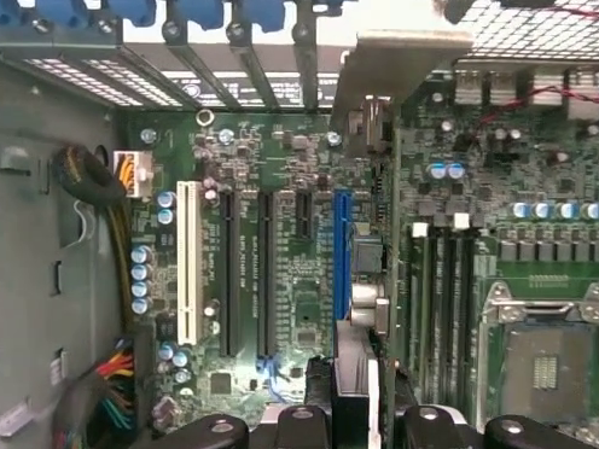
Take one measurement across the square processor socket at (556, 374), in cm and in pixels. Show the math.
Actual span ≈ 5.1 cm
Opposite edges: (502, 374), (592, 374)
Apparent span = 592 − 502 = 90 px
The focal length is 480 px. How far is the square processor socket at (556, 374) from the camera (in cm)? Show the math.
Depth = focal length × actual span ÷ apparent span = 480 × 5.1 ÷ 90 = 27.2 cm
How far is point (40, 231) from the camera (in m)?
0.190
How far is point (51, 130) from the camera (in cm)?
19.5
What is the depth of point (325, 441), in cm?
9.3
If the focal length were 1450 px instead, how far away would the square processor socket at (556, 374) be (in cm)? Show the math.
Depth = focal length × actual span ÷ apparent span = 1450 × 5.1 ÷ 90 = 82.2 cm
